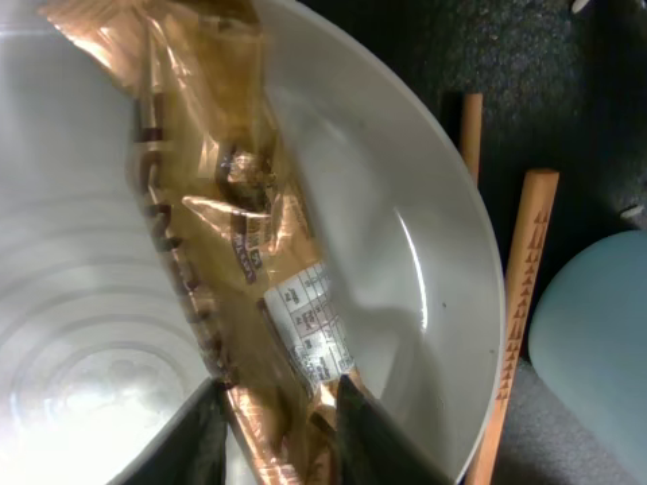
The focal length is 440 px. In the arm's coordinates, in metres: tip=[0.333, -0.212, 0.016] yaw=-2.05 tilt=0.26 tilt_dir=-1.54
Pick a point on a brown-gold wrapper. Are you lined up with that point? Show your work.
Brown-gold wrapper: pixel (245, 256)
Going straight down, the gripper lands at: (280, 398)
Offset right in the image: about -0.006 m
Offset up in the image: about 0.034 m
Image right, in the arm's axes = (cos(yaw), sin(yaw)) = (cos(-2.05), sin(-2.05)) = (-0.461, -0.887)
Image up, in the arm's axes = (-sin(yaw), cos(yaw)) = (0.887, -0.461)
Move = offset right * image right + offset up * image up = -0.006 * (-0.461, -0.887) + 0.034 * (0.887, -0.461) = (0.033, -0.010) m
Goal = tip + move = (0.333, -0.212) + (0.033, -0.010) = (0.366, -0.222) m
Length of the move = sqrt(0.033^2 + (-0.010)^2) = 0.034 m
Lined up (within 0.02 m)? 0.034 >= 0.02, so no
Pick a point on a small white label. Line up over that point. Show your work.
Small white label: pixel (307, 321)
Going straight down, the gripper lands at: (280, 398)
Offset right in the image: about 0.006 m
Offset up in the image: about 0.018 m
Image right, in the arm's axes = (cos(yaw), sin(yaw)) = (cos(-2.05), sin(-2.05)) = (-0.461, -0.887)
Image up, in the arm's axes = (-sin(yaw), cos(yaw)) = (0.887, -0.461)
Move = offset right * image right + offset up * image up = 0.006 * (-0.461, -0.887) + 0.018 * (0.887, -0.461) = (0.013, -0.014) m
Goal = tip + move = (0.333, -0.212) + (0.013, -0.014) = (0.346, -0.226) m
Length of the move = sqrt(0.013^2 + (-0.014)^2) = 0.019 m
Lined up before the move (within 0.02 m)? 0.019 < 0.02, so yes
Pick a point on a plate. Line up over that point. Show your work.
Plate: pixel (16, 271)
Going straight down, the gripper lands at: (280, 398)
Offset right in the image: about -0.053 m
Offset up in the image: about 0.028 m
Image right, in the arm's axes = (cos(yaw), sin(yaw)) = (cos(-2.05), sin(-2.05)) = (-0.461, -0.887)
Image up, in the arm's axes = (-sin(yaw), cos(yaw)) = (0.887, -0.461)
Move = offset right * image right + offset up * image up = -0.053 * (-0.461, -0.887) + 0.028 * (0.887, -0.461) = (0.049, 0.034) m
Goal = tip + move = (0.333, -0.212) + (0.049, 0.034) = (0.382, -0.178) m
Length of the move = sqrt(0.049^2 + 0.034^2) = 0.060 m
Lined up before the move (within 0.02 m)? 0.060 >= 0.02, so no
